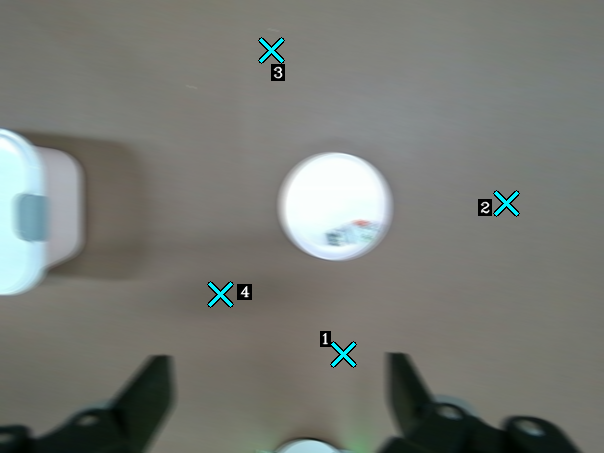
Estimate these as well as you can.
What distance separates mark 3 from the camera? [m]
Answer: 0.607
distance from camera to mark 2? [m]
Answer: 0.636
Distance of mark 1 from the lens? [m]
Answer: 0.689
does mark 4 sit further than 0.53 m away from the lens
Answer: Yes
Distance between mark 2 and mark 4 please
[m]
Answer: 0.538
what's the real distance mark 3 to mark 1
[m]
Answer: 0.557
